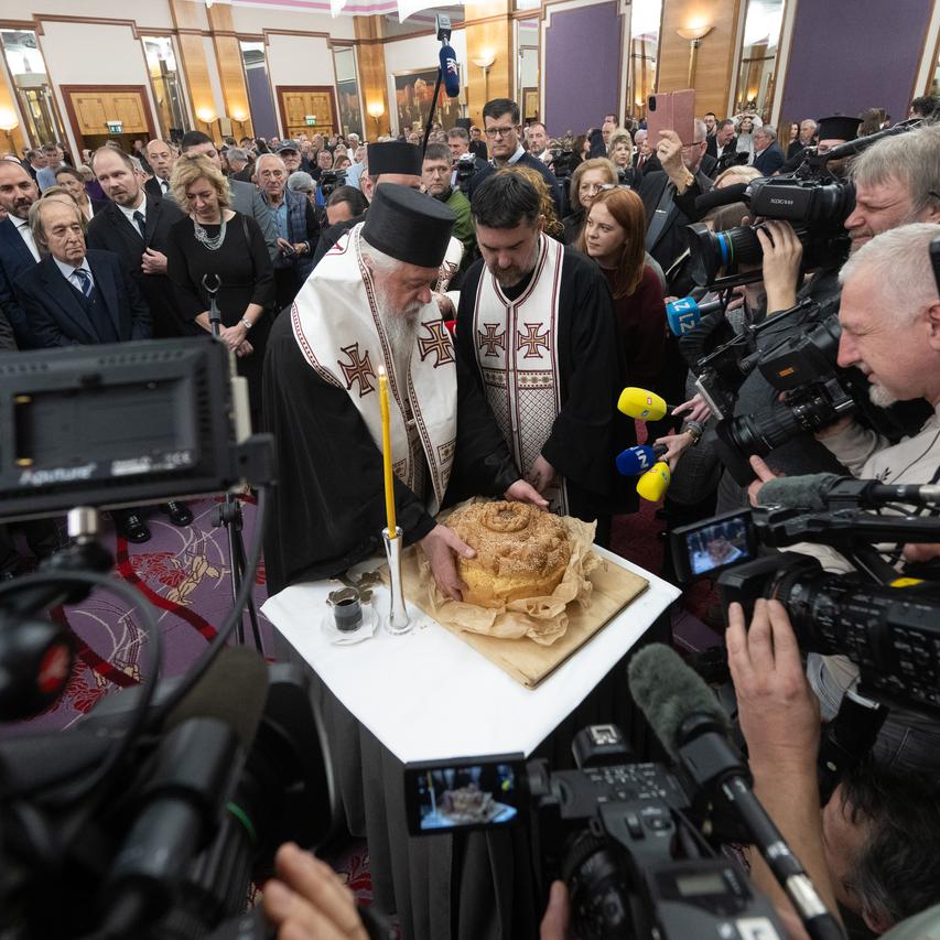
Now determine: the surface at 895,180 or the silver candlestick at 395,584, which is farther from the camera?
surface at 895,180
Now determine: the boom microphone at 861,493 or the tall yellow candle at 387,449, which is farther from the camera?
tall yellow candle
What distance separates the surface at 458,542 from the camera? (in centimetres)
120.6
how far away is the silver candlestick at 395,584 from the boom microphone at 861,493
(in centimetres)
65.7
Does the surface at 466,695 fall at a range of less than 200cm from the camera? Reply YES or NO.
YES
